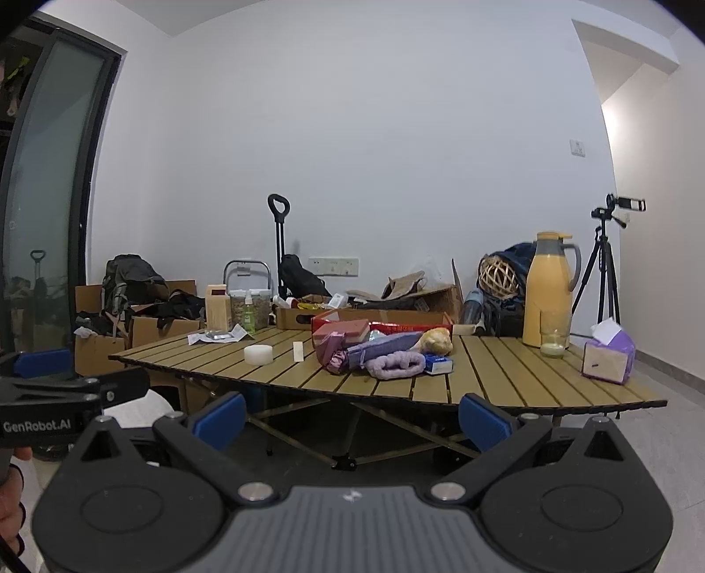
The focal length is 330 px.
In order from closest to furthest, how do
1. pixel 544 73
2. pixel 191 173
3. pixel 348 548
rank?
pixel 348 548
pixel 544 73
pixel 191 173

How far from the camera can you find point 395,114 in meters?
1.41

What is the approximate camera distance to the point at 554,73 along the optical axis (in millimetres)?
1164

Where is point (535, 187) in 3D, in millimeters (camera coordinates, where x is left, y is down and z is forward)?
(-874, -636, 1318)

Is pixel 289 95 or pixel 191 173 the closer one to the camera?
pixel 289 95

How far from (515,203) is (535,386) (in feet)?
3.83

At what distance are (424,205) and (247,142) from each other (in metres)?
1.04

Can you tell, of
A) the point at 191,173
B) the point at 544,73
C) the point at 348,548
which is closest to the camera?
the point at 348,548

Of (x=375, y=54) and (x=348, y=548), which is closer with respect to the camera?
(x=348, y=548)

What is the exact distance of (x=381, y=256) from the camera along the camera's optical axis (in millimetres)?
1534

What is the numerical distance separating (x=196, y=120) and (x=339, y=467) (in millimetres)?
2093

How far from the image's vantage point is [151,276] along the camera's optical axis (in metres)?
1.65

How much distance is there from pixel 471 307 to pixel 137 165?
2190mm

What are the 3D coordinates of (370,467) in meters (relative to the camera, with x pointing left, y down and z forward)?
(-0.055, 0.506, 1.040)

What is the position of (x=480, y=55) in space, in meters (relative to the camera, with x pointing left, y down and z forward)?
(-0.685, -1.423, 1.246)

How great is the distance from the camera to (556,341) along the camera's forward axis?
66.9 cm

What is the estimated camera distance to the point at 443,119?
1.37 metres

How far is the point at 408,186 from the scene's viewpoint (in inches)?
57.41

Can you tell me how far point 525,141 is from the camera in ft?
4.24

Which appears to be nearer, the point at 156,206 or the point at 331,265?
the point at 331,265

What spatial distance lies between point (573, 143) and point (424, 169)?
2.745ft

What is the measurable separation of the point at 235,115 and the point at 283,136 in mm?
386

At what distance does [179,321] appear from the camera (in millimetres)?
1111
